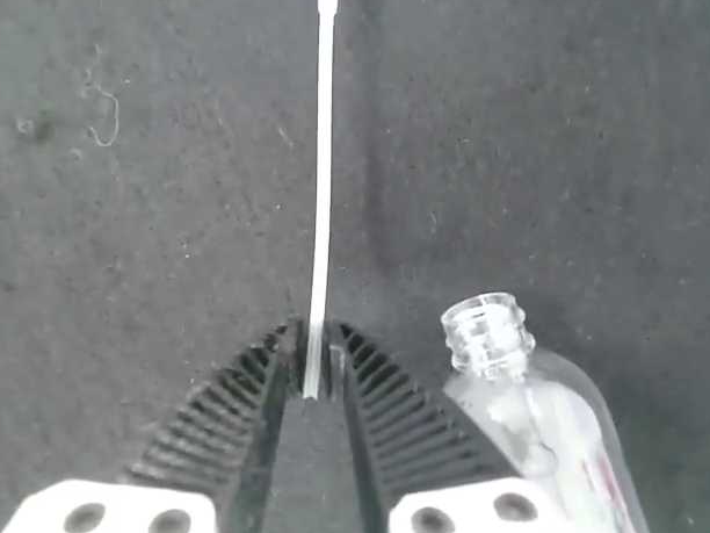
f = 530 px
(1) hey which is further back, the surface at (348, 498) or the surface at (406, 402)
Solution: surface at (348, 498)
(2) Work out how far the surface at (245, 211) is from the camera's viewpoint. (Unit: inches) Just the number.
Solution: 5.6
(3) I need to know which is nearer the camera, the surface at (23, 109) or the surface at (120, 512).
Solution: surface at (120, 512)
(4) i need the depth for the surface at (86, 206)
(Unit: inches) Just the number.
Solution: 5.6
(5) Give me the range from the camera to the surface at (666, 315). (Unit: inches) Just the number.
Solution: 5.7
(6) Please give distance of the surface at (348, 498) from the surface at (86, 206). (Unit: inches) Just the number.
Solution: 4.4
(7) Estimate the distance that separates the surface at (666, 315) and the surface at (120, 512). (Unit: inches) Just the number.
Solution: 5.4
